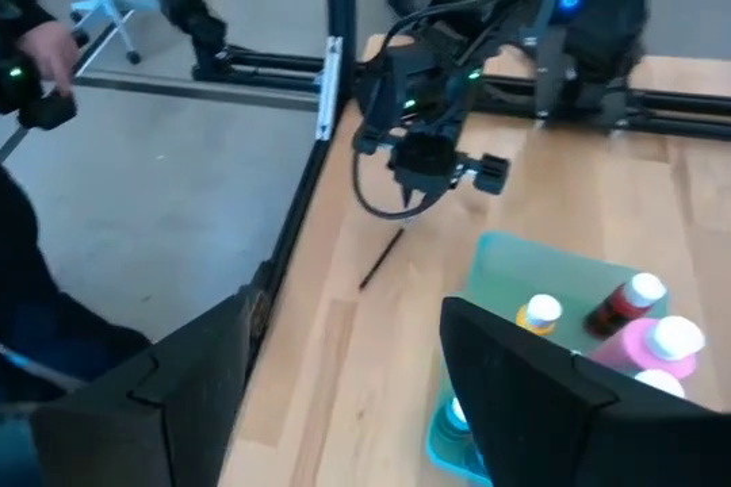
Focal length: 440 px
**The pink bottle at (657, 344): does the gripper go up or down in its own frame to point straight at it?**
Down.

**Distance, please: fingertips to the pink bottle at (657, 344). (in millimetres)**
About 333 mm.

